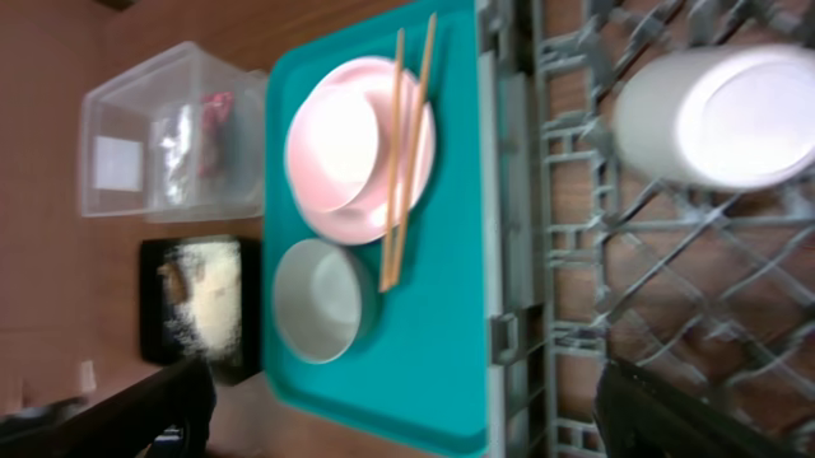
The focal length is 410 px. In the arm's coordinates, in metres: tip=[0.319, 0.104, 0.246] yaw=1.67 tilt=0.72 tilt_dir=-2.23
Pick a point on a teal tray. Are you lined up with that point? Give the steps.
Teal tray: pixel (400, 389)
Where the gripper would land if it went straight down: (585, 286)
Gap right in the image ≈ -0.170 m
Gap up in the image ≈ -0.111 m
Image right, in the arm's axes = (cos(yaw), sin(yaw)) = (cos(1.67), sin(1.67)) = (-0.099, 0.995)
Image up, in the arm's axes = (-sin(yaw), cos(yaw)) = (-0.995, -0.099)
Move = gap right × image right + gap up × image up = -0.170 × (-0.099, 0.995) + (-0.111) × (-0.995, -0.099) = (0.127, -0.158) m
Target = tip + move = (0.319, 0.104) + (0.127, -0.158) = (0.446, -0.054) m
Length of the move = √(0.127² + (-0.158)²) = 0.203 m
Lined up (within 0.02 m)? 0.203 ≥ 0.02, so no
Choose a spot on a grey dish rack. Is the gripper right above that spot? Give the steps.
Grey dish rack: pixel (539, 140)
Where the gripper would land if it went straight down: (585, 286)
Gap right in the image ≈ -0.028 m
Gap up in the image ≈ 0.107 m
Image right, in the arm's axes = (cos(yaw), sin(yaw)) = (cos(1.67), sin(1.67)) = (-0.099, 0.995)
Image up, in the arm's axes = (-sin(yaw), cos(yaw)) = (-0.995, -0.099)
Move = gap right × image right + gap up × image up = -0.028 × (-0.099, 0.995) + 0.107 × (-0.995, -0.099) = (-0.104, -0.038) m
Target = tip + move = (0.319, 0.104) + (-0.104, -0.038) = (0.215, 0.066) m
Length of the move = √((-0.104)² + (-0.038)²) = 0.111 m
Lined up (within 0.02 m)? 0.111 ≥ 0.02, so no
